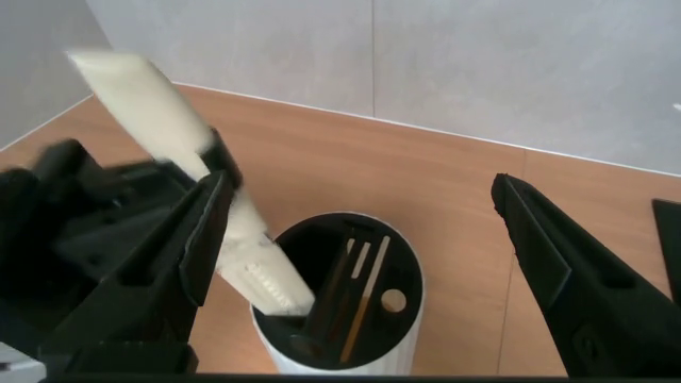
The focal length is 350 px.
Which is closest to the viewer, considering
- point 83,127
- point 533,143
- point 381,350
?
point 381,350

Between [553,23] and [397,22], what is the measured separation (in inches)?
9.82

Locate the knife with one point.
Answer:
[182,117]

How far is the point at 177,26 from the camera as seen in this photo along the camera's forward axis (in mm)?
850

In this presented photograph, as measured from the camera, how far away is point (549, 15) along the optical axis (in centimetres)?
52.3

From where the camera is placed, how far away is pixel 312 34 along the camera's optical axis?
713 millimetres

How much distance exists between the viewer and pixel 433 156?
0.718 metres

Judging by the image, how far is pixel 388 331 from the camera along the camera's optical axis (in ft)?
0.900

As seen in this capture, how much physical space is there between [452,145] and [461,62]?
170 millimetres

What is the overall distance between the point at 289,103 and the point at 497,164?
50.7 centimetres

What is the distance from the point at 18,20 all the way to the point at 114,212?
3.046 ft

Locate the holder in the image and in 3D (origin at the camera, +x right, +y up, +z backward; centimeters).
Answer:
(351, 287), at (1.1, -8.2, -29.4)

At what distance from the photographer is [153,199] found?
18.4 cm

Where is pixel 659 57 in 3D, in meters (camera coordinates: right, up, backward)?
(0.472, 0.195, -0.506)

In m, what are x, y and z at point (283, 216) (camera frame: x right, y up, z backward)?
(-0.100, -0.048, -0.638)

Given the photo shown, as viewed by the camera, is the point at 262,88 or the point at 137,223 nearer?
the point at 137,223

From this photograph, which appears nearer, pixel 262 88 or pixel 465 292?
pixel 465 292

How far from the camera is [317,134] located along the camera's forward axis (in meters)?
0.805

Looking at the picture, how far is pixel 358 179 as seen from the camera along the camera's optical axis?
0.696 meters
